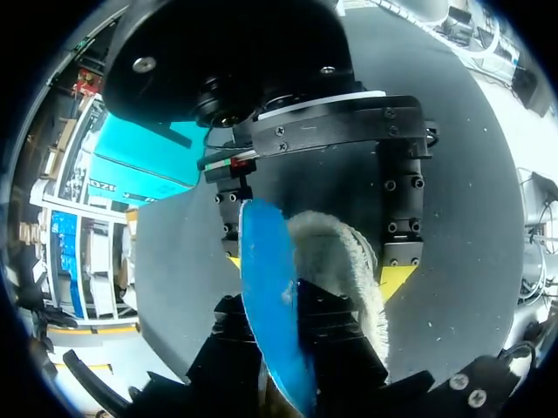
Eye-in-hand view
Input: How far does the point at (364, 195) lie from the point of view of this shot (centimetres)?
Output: 15.2
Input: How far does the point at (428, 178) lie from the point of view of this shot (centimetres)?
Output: 12.7
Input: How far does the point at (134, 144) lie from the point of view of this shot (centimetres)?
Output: 16.0
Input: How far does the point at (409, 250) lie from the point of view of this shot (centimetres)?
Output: 8.8
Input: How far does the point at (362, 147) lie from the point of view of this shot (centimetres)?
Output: 16.6
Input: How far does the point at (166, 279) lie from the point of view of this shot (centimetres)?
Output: 24.2
